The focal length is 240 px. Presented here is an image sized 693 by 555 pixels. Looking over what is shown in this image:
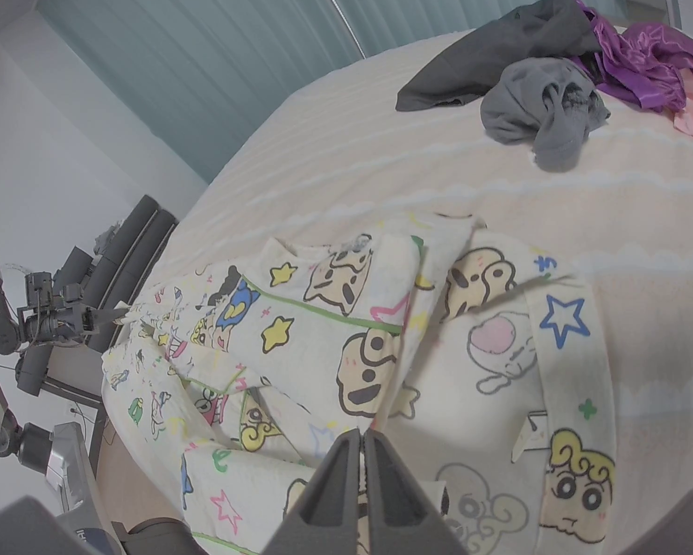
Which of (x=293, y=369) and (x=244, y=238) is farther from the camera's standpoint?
(x=244, y=238)

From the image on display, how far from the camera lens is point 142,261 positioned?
4.901ft

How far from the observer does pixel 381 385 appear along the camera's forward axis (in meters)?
0.090

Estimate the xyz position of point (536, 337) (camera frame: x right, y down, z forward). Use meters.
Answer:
(0.093, 0.027, 0.095)

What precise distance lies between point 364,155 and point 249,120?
5.852ft

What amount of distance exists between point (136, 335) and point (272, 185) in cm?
30.6

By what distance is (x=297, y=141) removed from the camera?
0.452 meters

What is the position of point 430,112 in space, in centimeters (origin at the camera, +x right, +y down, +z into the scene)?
(10.7, -21.9, 27.9)

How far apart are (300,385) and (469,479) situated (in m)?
0.090

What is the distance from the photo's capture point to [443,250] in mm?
106

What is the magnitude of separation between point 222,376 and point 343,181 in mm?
229

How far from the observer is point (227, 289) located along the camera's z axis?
24.5 centimetres

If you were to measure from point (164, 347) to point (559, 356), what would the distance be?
36.9 cm

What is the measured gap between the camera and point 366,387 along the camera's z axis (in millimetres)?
89

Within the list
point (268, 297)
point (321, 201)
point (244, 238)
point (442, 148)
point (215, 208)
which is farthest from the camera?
point (215, 208)

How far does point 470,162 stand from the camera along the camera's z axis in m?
0.191

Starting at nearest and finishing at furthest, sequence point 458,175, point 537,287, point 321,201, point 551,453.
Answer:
point 551,453 < point 537,287 < point 458,175 < point 321,201

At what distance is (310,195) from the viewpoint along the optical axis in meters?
0.284

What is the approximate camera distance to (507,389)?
9.0 cm

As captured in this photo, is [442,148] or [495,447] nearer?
[495,447]

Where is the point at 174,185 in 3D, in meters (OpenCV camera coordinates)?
(-1.466, -0.821, 1.786)

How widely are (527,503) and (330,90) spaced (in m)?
0.927

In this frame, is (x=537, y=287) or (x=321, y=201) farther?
(x=321, y=201)
